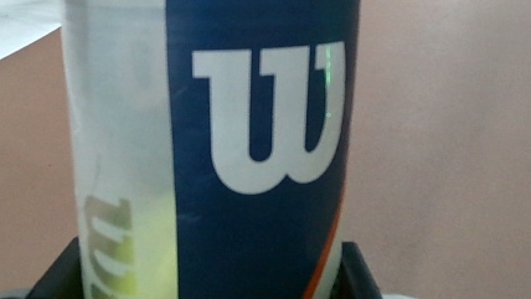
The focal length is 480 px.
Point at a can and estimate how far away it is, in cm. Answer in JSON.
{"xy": [210, 46], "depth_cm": 8.4}
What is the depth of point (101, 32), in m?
0.088
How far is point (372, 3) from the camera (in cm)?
63.9
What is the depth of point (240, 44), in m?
0.084
